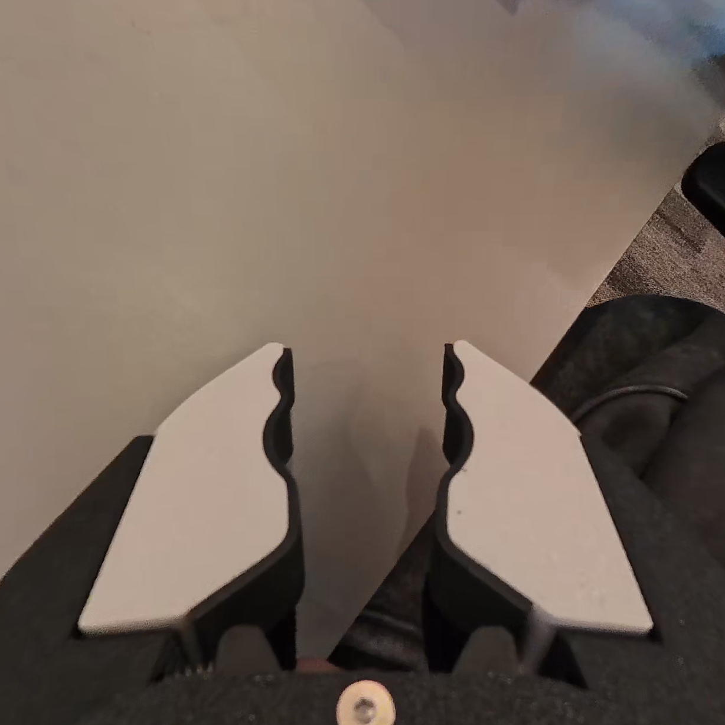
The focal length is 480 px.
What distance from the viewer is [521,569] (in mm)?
65

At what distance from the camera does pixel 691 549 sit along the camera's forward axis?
0.068 metres

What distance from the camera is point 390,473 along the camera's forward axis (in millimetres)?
160

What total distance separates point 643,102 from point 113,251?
299 mm

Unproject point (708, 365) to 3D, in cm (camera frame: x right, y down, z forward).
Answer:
(19.4, 0.3, 26.1)

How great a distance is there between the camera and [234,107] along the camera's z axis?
200mm

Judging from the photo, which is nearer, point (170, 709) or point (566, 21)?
point (170, 709)

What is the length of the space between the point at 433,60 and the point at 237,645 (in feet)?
0.880

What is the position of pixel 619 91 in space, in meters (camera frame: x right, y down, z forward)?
(0.149, -0.155, 0.280)

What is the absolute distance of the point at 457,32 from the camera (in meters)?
0.258

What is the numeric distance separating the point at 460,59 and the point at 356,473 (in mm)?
220

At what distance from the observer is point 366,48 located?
0.770 ft

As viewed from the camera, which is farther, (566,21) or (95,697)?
(566,21)

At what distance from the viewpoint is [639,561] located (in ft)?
0.217

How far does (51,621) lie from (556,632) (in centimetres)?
6.5

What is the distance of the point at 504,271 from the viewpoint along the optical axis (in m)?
0.207
